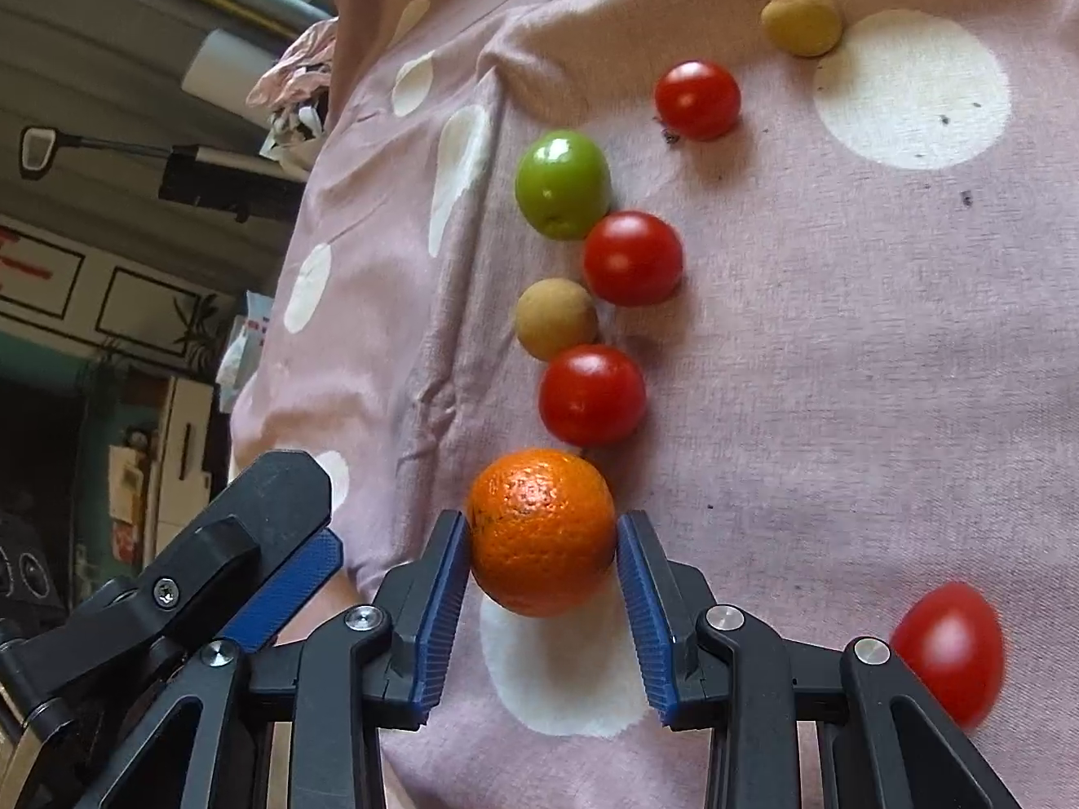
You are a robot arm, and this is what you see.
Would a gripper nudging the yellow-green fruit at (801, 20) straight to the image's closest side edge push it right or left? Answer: right
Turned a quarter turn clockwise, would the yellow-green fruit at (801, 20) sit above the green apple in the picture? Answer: no
